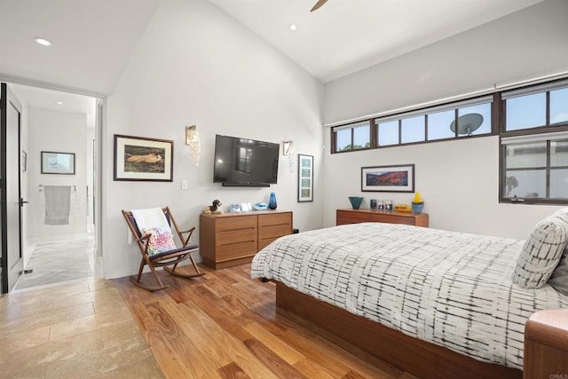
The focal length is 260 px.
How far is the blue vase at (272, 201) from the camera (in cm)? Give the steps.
Endpoints: (272, 192), (272, 210)
Actual size ≈ 30.2 cm
Size in the image = 210 − 192 = 18 px
Depth = focal length × actual size / size in the image = 260 × 30.2 / 18 = 436.2 cm
